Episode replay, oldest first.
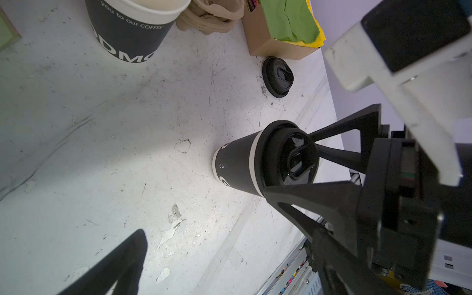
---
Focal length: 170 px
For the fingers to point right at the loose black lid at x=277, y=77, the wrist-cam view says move up.
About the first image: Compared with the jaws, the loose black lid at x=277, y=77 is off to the right.
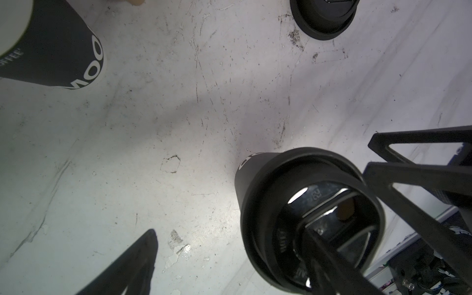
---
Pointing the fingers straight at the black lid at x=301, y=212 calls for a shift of 3.9 cm to the right and 1.7 cm up.
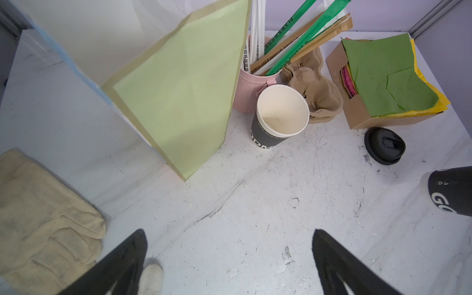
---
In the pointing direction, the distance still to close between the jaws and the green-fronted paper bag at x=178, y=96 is 6.6 cm.
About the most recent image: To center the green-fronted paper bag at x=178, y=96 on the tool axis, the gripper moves 3.8 cm to the left and 6.2 cm up.
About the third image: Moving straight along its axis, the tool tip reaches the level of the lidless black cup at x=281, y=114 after 26.6 cm.
